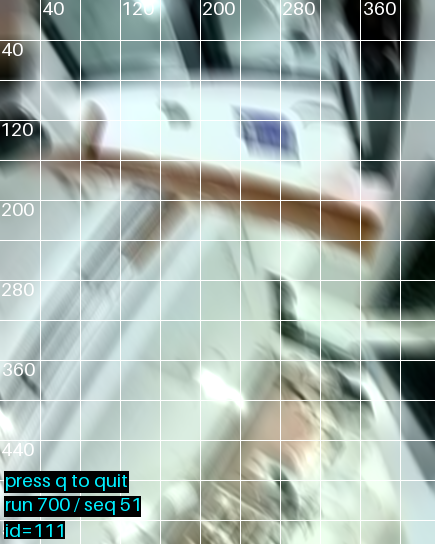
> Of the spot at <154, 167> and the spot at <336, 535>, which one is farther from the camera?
The spot at <336, 535>.
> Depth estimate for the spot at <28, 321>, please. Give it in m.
3.21m.
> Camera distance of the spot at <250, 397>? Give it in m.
5.64m.
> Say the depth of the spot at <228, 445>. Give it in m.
5.23m.
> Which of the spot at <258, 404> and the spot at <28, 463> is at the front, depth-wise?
The spot at <28, 463>.
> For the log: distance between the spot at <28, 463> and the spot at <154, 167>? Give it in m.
2.95m.
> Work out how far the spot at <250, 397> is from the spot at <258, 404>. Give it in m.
0.23m.
